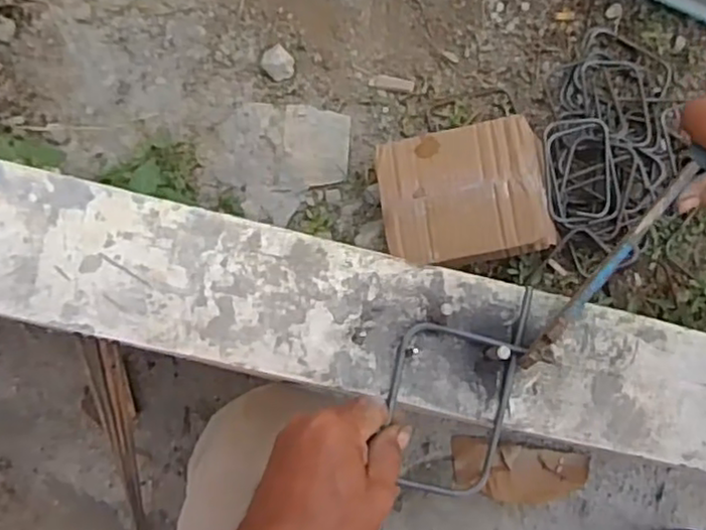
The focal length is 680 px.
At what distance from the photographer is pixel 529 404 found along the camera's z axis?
0.449 metres

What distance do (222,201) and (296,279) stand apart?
1.157ft

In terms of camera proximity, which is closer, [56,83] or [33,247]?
[33,247]

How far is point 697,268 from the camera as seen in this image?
77.6cm

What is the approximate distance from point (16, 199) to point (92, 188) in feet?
0.150

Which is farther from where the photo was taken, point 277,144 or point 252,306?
point 277,144

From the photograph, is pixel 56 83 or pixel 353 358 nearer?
pixel 353 358

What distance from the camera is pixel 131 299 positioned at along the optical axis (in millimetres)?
460

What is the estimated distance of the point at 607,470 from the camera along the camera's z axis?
2.658ft

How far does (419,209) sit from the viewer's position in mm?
713

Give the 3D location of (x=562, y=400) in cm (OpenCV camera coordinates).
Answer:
(14.7, 9.4, 44.9)

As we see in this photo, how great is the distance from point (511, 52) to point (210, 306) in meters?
0.543

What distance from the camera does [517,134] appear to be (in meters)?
0.692

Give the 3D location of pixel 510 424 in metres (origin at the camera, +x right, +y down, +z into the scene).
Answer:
(0.110, 0.110, 0.446)

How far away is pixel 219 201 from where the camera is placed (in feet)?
2.594

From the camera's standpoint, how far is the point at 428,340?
0.455 metres

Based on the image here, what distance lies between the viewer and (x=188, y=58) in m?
0.828

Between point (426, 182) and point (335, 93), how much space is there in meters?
0.176

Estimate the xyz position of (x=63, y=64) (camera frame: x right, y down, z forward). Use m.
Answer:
(-0.315, -0.220, 0.837)

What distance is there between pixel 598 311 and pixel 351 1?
1.749 feet

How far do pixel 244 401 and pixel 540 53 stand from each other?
536 millimetres
